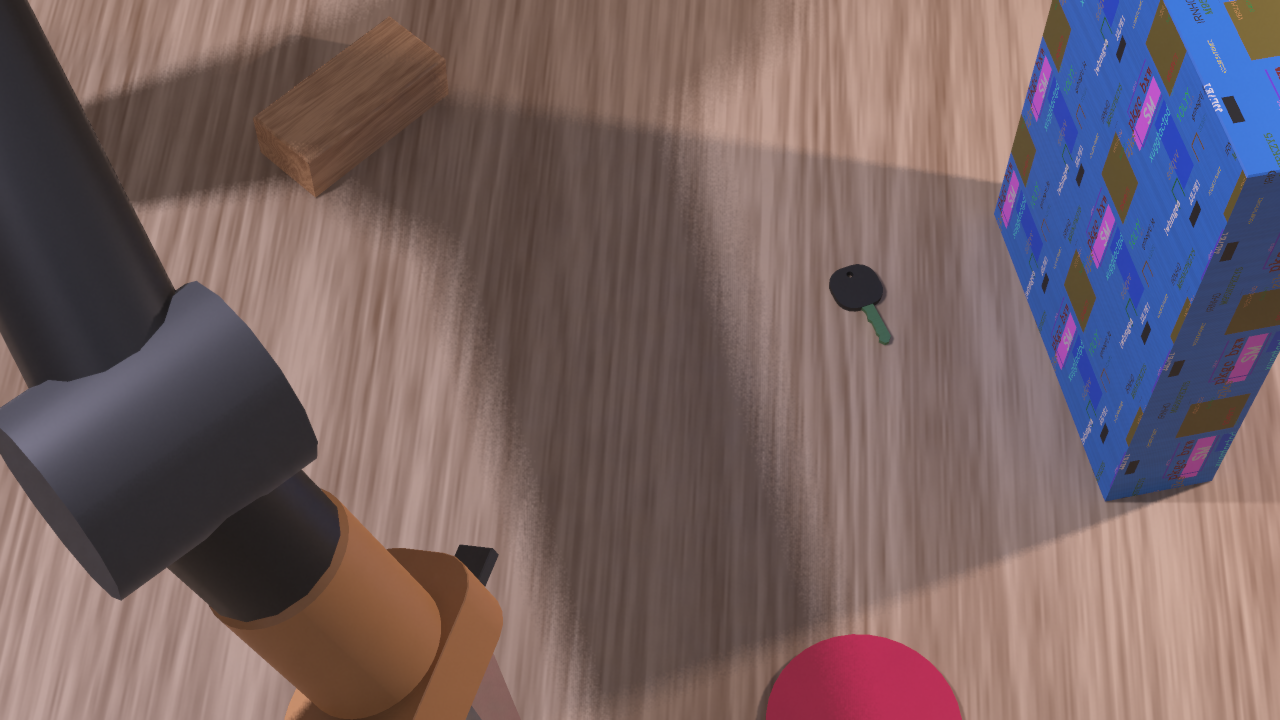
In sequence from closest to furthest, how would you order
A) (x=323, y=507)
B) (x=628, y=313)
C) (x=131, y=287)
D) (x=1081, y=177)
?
1. (x=131, y=287)
2. (x=323, y=507)
3. (x=1081, y=177)
4. (x=628, y=313)

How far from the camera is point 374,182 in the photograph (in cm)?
118.4

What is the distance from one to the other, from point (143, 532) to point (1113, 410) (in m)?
0.579

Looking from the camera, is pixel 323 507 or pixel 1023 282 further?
pixel 1023 282

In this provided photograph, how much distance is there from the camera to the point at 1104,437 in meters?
1.062

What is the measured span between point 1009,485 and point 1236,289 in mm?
206

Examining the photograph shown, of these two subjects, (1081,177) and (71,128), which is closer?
(71,128)

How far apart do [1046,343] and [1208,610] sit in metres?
0.172

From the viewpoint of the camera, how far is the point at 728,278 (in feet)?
3.781

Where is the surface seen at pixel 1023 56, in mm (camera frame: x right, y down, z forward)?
(233, -184, 1242)

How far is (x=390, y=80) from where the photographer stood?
1181 millimetres

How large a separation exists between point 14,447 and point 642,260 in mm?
582

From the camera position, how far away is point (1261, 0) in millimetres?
891

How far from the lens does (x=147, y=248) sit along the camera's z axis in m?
0.643

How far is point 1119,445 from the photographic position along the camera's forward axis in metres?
1.043

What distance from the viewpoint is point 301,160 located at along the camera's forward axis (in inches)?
45.44

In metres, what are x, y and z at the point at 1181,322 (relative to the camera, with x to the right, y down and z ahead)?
(0.247, -0.017, 0.935)
